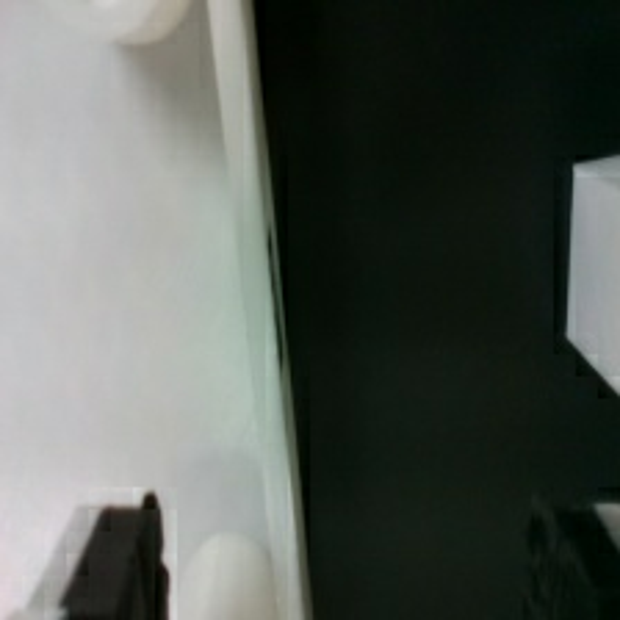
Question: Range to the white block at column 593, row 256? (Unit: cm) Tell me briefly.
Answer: About 12 cm.

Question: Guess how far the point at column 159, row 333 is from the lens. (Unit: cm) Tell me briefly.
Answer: Approximately 12 cm.

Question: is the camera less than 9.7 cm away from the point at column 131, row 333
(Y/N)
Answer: N.

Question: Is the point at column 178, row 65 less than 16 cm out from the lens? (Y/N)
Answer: Y.

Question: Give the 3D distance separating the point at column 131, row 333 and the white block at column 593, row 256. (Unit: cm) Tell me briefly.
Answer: Best guess: 13 cm.

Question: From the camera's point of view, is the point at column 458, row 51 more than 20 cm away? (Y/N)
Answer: N.

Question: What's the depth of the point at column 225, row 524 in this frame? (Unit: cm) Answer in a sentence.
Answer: That's 14 cm.

